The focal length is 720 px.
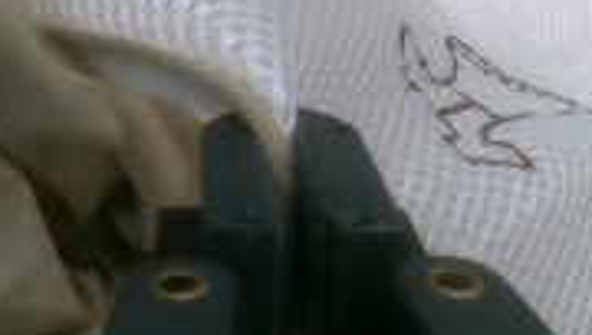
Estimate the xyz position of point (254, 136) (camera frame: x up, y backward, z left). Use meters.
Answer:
(0.004, -0.099, 0.006)

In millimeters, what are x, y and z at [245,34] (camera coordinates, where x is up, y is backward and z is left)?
(23, -122, 9)

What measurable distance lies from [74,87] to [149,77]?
0.044 feet

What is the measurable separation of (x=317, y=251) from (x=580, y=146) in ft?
0.685

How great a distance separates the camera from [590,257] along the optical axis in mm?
247

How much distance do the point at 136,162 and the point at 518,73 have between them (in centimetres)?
22.2

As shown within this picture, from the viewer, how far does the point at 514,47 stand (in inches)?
12.24

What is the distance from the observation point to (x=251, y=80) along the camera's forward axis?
0.361 feet

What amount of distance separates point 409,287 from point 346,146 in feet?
0.100

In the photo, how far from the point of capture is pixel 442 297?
0.071 m

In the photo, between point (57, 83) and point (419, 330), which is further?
point (57, 83)

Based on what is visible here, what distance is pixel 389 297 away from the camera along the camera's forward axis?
0.072 metres

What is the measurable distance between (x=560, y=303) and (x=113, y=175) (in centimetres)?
17.0

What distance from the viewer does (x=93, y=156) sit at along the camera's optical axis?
0.362 feet

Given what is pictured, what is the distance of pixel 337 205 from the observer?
82mm

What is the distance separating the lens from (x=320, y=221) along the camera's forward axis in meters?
0.082

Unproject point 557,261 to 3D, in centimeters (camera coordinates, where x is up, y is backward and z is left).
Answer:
(-2.9, -24.3, -8.2)

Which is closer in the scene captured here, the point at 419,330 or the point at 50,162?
the point at 419,330

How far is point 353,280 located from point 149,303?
2.3cm

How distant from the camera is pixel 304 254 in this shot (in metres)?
0.087
